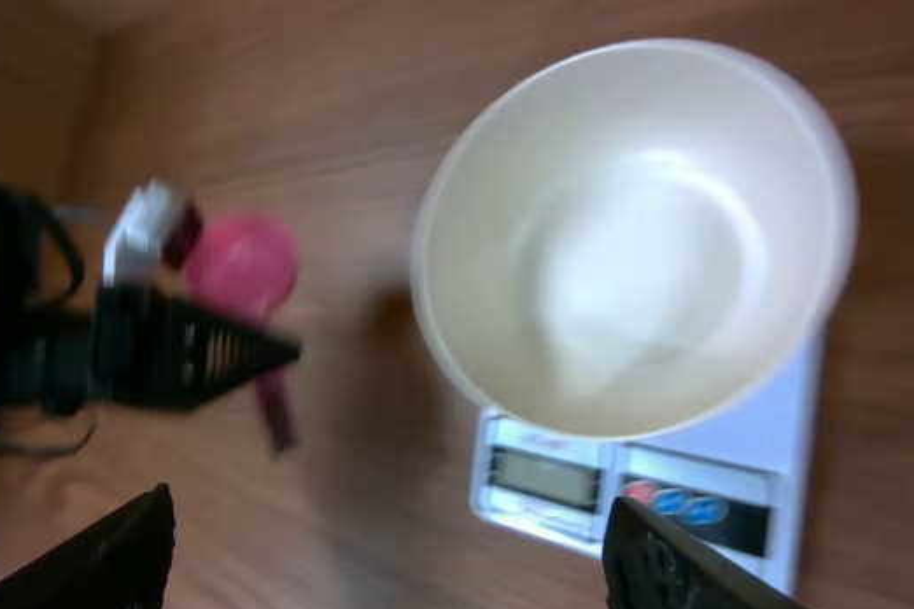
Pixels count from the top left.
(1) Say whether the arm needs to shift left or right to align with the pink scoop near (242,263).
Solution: left
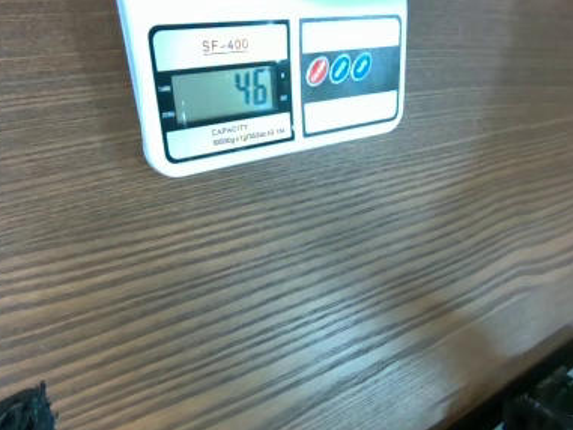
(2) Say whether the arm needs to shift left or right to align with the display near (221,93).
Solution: left
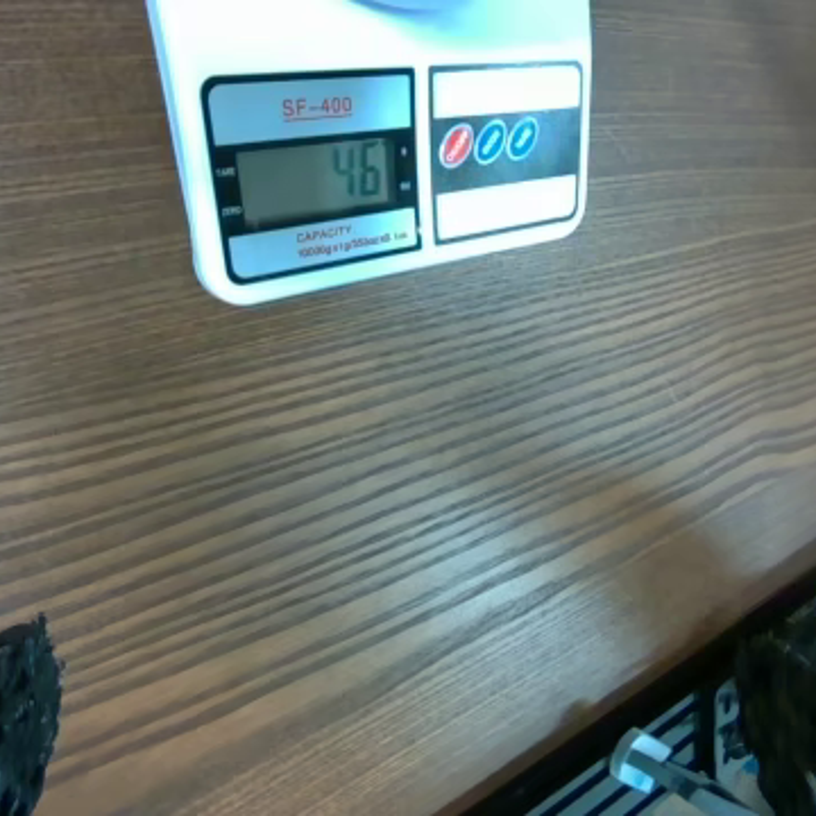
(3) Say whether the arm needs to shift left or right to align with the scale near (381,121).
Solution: left
